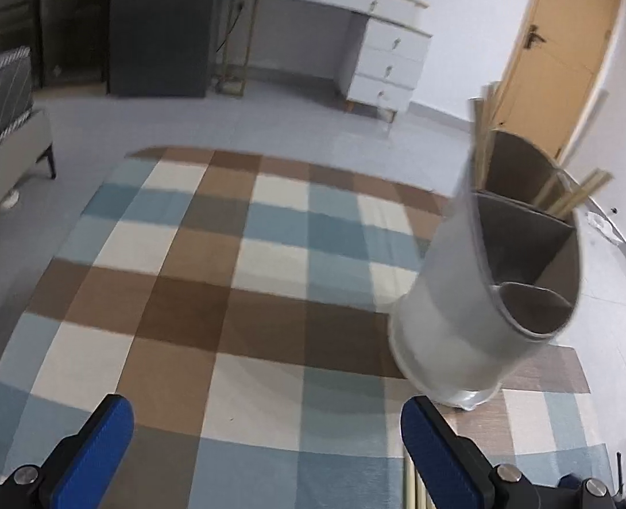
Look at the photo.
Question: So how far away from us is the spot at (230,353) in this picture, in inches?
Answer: 9

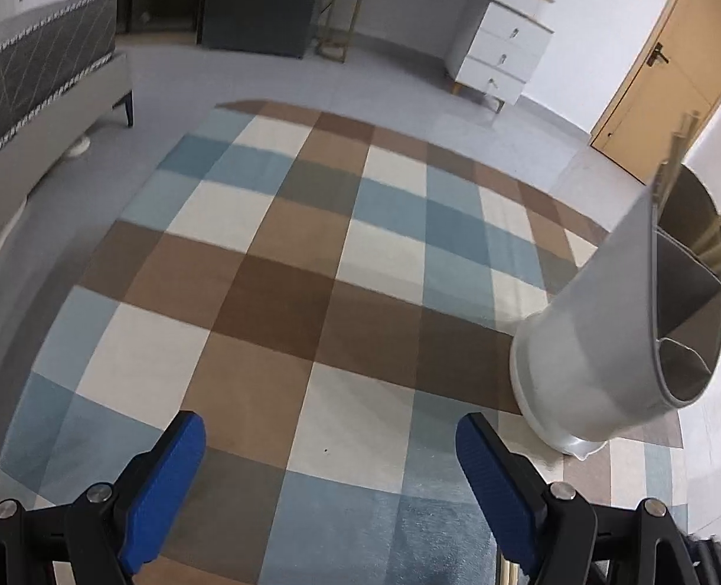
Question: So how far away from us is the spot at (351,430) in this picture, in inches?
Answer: 7

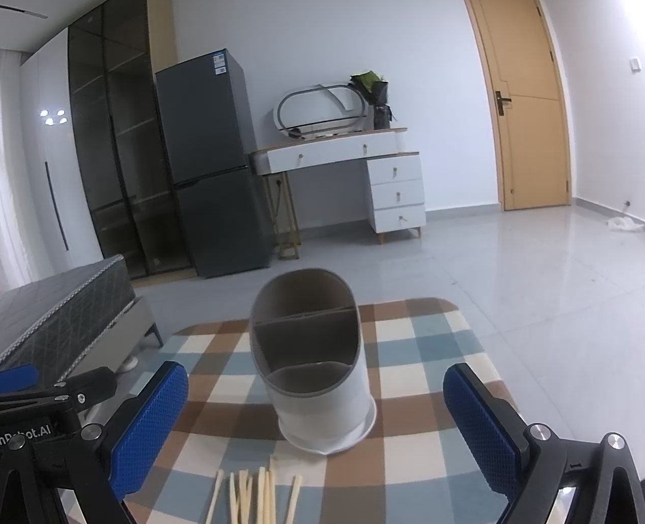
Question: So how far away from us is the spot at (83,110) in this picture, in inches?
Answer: 61

